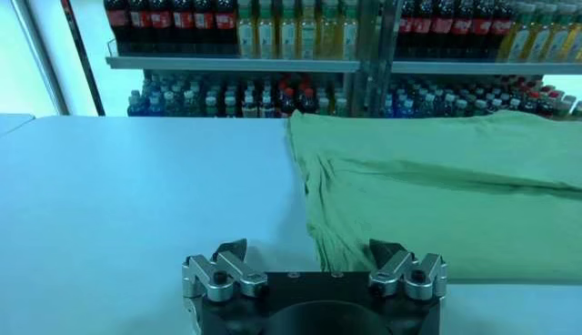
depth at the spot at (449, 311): 24.6 cm.
